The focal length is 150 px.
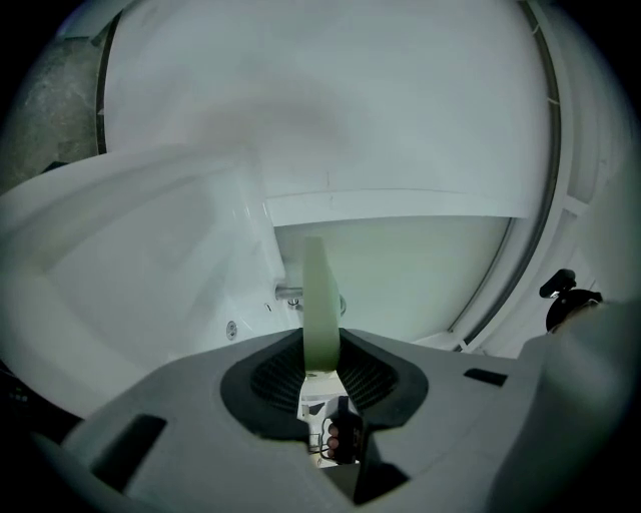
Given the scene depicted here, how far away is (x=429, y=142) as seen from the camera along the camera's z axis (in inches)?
14.06

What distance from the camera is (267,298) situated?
0.509 metres

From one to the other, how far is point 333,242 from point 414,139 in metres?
0.509

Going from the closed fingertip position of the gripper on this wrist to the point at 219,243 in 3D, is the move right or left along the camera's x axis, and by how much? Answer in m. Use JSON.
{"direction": "left", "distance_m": 0.243}

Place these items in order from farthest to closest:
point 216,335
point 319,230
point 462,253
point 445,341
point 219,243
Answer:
point 445,341 > point 462,253 > point 319,230 > point 216,335 > point 219,243

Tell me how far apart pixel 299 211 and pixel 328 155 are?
18.4 cm

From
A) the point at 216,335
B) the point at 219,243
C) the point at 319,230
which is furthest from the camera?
the point at 319,230

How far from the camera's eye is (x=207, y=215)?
0.251 metres

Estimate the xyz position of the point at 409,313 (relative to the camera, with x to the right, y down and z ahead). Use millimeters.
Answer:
(711, 466, 1084)

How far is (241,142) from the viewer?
321 millimetres

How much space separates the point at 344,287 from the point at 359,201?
524 millimetres

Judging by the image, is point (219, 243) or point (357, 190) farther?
point (357, 190)

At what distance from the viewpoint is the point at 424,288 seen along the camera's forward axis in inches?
36.94

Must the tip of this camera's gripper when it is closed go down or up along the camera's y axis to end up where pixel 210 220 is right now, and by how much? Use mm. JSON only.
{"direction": "up", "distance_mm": 124}

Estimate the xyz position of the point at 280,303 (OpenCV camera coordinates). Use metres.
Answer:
(-0.167, 0.196, 0.596)

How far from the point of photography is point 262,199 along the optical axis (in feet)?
1.349

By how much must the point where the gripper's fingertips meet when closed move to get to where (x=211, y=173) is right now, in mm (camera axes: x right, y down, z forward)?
(-223, -214, 127)

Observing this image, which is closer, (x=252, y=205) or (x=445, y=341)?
(x=252, y=205)

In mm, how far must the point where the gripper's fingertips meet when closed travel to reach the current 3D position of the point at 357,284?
767

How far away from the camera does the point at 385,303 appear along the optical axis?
0.969 metres

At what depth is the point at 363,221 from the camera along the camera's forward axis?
65.4cm

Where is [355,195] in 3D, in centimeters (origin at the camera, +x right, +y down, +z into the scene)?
(10.4, -18.5, 44.2)

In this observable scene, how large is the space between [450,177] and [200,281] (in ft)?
2.756

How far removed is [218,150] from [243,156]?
7.9 cm

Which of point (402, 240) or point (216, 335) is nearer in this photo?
point (216, 335)

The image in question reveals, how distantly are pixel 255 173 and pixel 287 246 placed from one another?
366 millimetres

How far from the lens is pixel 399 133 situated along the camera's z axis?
1.138 ft
